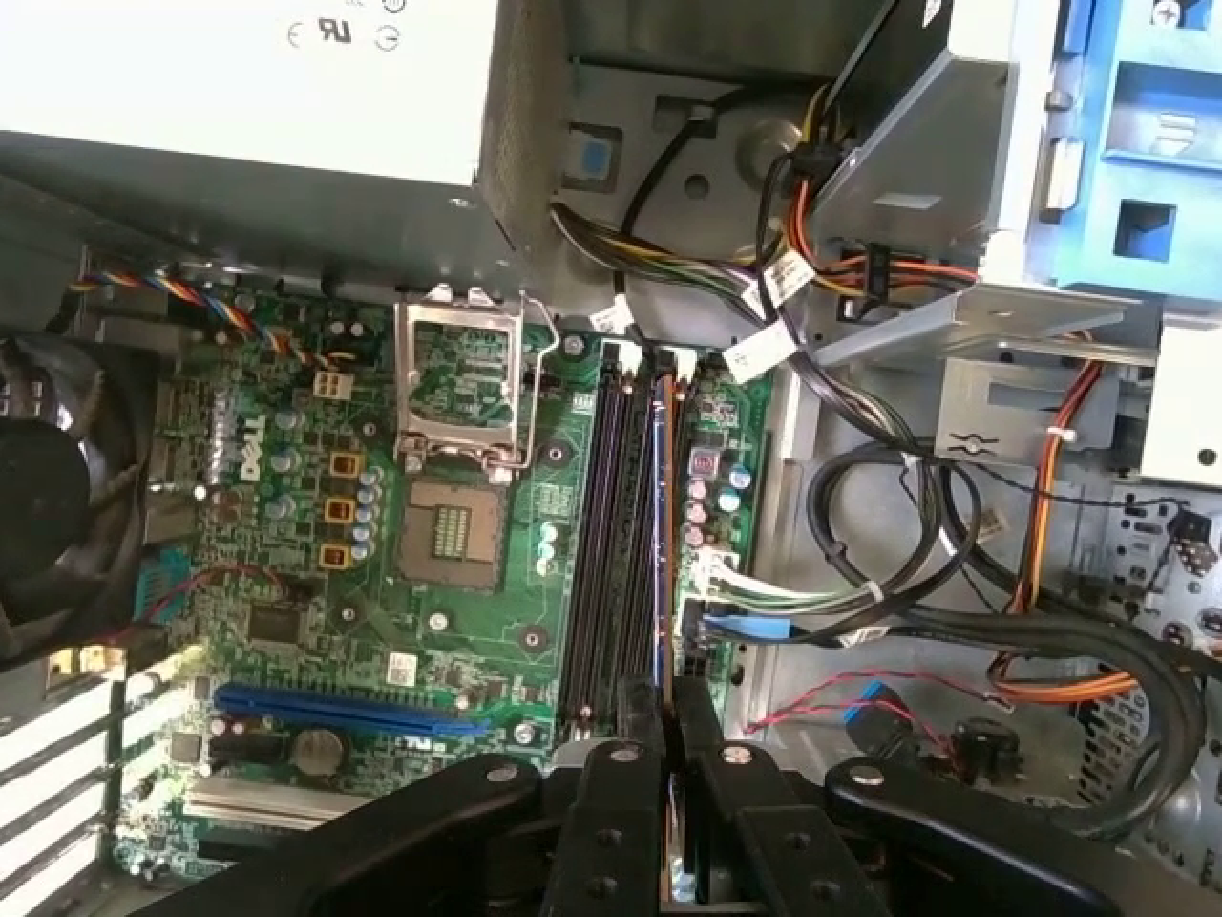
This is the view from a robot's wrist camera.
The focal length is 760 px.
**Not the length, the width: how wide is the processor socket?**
About 40 millimeters

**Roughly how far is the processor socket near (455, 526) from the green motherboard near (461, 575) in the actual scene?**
About 20 millimeters

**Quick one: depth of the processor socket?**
About 303 millimeters

